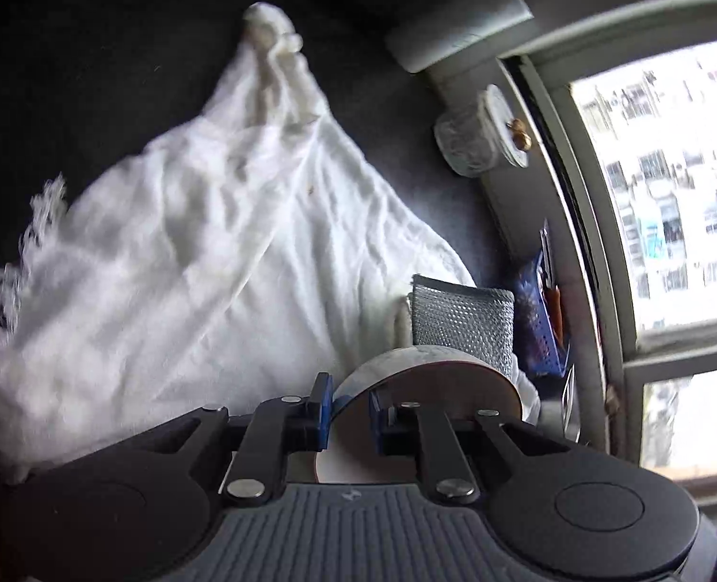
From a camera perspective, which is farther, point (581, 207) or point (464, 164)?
point (581, 207)

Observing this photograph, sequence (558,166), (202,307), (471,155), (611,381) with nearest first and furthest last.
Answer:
(202,307), (471,155), (558,166), (611,381)

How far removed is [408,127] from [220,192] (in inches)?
9.64

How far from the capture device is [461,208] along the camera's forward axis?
0.393 m

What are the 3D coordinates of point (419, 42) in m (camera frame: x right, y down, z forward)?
(0.074, -0.294, 0.344)

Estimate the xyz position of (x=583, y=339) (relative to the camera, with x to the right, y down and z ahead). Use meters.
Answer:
(0.351, 0.074, 0.475)

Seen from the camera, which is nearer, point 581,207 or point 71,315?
point 71,315

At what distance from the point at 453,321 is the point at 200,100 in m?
0.196

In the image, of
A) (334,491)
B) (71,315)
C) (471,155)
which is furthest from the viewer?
(471,155)

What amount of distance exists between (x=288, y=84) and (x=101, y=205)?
149 mm

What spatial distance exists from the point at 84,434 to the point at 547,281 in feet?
1.656

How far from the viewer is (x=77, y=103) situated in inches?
4.66

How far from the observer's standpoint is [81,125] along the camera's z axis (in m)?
0.121

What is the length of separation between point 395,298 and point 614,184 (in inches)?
18.14

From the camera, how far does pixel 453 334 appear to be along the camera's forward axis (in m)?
0.197

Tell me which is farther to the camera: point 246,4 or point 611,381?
point 611,381

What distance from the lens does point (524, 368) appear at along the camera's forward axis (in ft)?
1.488

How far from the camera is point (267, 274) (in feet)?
0.614

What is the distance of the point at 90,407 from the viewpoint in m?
0.109

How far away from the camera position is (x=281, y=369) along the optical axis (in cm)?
18.6

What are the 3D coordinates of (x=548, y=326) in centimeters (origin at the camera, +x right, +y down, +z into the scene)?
(23.8, 4.3, 40.2)

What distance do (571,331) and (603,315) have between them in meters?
0.078

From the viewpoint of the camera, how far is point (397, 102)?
0.341m
